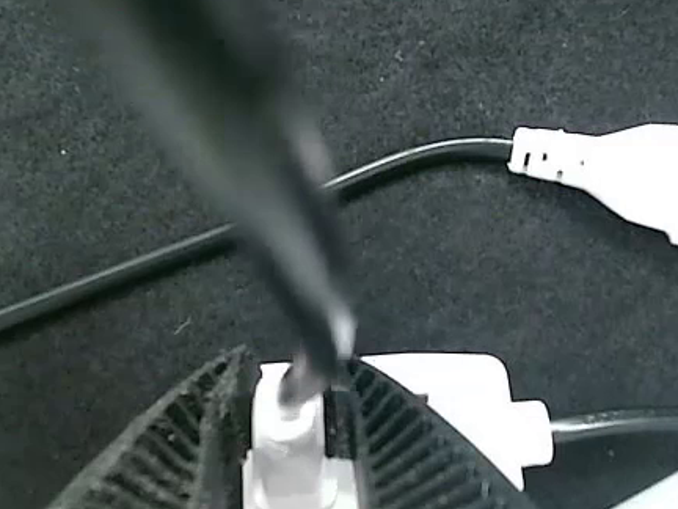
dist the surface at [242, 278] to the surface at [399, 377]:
1.5 inches
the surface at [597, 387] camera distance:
5.6 inches
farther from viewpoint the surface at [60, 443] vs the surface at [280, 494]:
the surface at [60, 443]
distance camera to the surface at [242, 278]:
5.8 inches
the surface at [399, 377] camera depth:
5.2 inches
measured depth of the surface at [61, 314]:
5.8 inches
